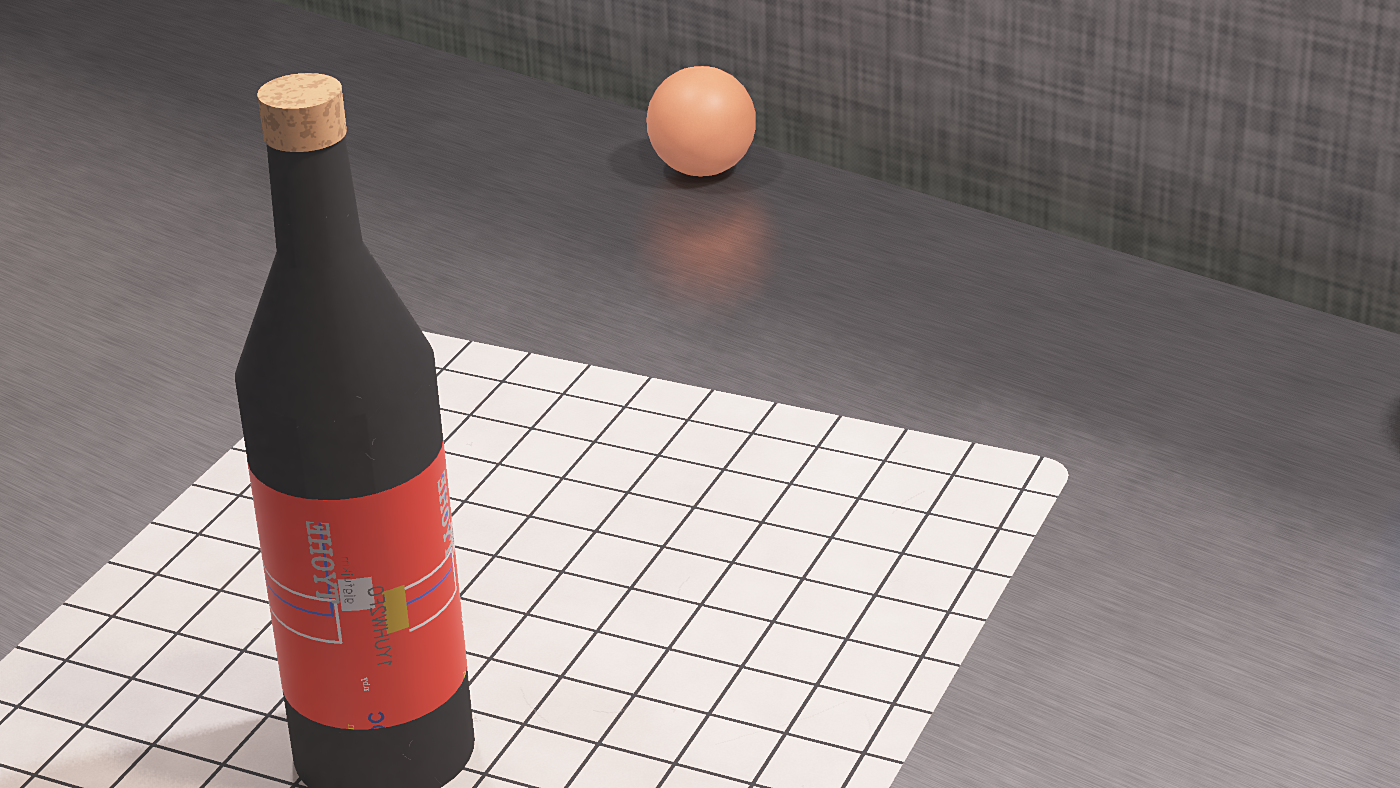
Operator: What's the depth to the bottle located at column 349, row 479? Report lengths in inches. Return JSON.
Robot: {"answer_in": 38.0}
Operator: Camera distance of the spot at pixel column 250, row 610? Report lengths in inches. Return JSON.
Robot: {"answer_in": 45.9}
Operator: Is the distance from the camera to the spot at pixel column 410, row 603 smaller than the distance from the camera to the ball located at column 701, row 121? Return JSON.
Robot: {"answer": true}
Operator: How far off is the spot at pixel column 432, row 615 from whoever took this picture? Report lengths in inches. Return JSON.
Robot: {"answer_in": 39.9}
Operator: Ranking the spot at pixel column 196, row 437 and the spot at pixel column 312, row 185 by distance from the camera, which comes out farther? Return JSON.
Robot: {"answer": "spot at pixel column 196, row 437"}
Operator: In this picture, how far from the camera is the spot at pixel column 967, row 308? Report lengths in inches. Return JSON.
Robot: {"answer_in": 54.2}
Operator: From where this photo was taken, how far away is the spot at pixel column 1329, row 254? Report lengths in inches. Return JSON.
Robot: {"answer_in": 55.3}
